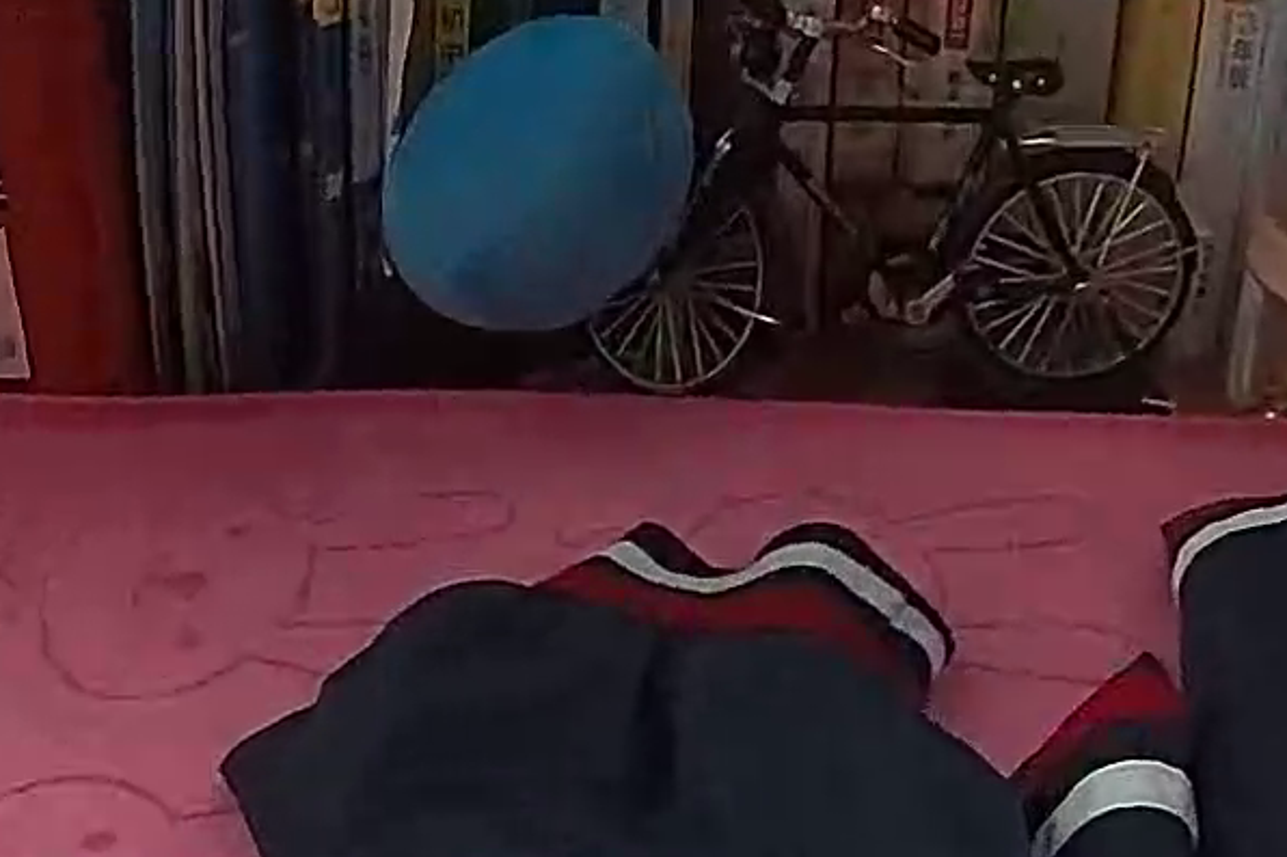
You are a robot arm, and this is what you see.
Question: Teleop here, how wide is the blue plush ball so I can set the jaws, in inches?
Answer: 3.0 in

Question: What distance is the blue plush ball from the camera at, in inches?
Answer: 13.3 in

